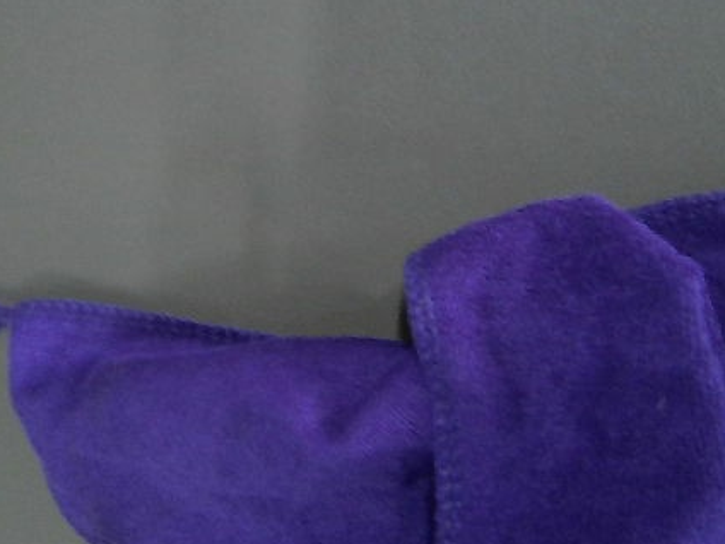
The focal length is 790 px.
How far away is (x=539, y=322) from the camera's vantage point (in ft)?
0.595

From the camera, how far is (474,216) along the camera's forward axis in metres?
0.211

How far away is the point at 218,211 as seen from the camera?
0.731 feet

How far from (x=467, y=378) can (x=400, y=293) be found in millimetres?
43

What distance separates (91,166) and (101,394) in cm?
6.6

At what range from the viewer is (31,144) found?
0.229m

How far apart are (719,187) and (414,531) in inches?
4.48

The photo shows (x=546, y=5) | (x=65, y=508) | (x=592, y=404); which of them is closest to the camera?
(x=592, y=404)

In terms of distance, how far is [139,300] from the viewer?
0.759ft

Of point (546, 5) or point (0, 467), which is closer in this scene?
point (546, 5)

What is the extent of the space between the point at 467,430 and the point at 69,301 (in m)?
0.119

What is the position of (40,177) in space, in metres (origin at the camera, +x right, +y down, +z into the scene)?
(-0.095, -0.028, 0.230)

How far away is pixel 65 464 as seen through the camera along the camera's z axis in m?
0.212

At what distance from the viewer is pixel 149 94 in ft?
0.723

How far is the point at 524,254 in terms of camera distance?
7.21 inches

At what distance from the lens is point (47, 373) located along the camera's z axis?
21.9 cm

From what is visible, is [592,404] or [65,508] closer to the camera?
[592,404]

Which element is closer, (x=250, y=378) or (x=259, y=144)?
(x=250, y=378)

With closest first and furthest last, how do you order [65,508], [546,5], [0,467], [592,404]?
[592,404]
[546,5]
[65,508]
[0,467]

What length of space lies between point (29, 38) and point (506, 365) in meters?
0.162

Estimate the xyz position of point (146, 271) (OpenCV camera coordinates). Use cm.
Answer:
(-6.3, 0.0, 22.9)

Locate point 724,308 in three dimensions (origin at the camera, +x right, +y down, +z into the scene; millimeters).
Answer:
(88, 9, 194)
